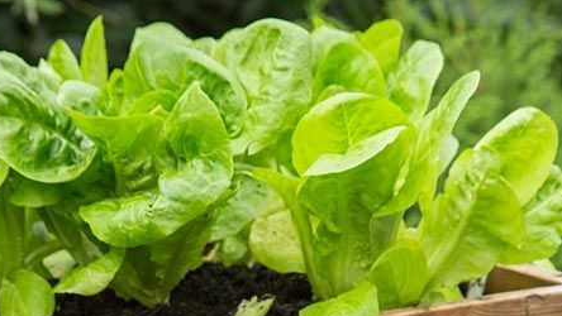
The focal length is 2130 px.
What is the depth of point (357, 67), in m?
1.449
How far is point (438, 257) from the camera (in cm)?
147.0
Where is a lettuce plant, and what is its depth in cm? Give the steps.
Position in the image: (403, 185)
Endpoints: (253, 228), (560, 172)
Size in pixels = √((560 − 253)² + (228 − 172)²) = 312 px
Actual size ≈ 21.1 cm
Distance = focal length × actual size / size in pixels = 2130 × 21.1 / 312 = 144.0 cm
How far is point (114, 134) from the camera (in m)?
1.367
